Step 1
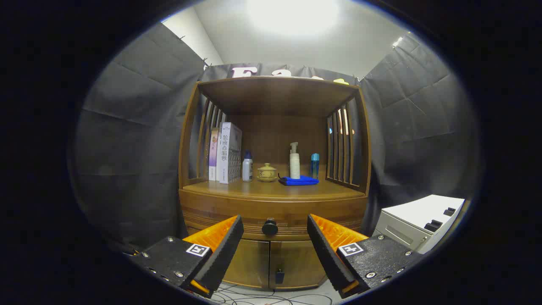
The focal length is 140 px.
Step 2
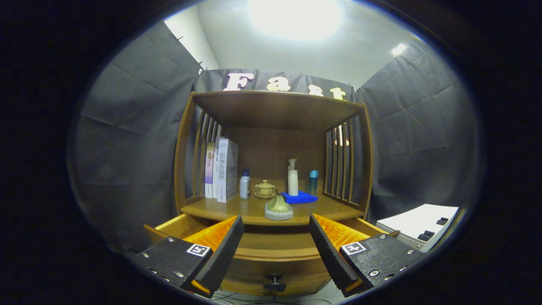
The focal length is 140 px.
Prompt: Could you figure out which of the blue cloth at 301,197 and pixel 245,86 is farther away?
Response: Pixel 245,86.

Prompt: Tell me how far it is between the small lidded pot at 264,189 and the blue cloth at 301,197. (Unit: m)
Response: Approx. 0.145 meters.

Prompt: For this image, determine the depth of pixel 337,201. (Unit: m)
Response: Approx. 0.493 meters.

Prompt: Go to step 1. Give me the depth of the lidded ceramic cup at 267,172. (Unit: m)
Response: Approx. 0.558 meters.

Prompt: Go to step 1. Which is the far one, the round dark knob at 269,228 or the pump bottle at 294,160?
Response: The pump bottle.

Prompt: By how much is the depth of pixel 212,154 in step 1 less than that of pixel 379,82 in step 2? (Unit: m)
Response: 0.405 meters.

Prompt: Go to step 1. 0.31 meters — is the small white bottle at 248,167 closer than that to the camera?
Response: No.

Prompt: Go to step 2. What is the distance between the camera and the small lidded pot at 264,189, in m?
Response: Approx. 0.533 meters.

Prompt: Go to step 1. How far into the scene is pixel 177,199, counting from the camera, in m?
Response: Approx. 0.794 meters.

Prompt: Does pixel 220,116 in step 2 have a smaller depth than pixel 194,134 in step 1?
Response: Yes.

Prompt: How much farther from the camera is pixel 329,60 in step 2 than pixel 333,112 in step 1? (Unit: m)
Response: 0.777 meters.

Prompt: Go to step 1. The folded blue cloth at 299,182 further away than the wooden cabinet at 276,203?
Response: Yes.

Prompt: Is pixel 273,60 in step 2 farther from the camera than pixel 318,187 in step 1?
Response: Yes.

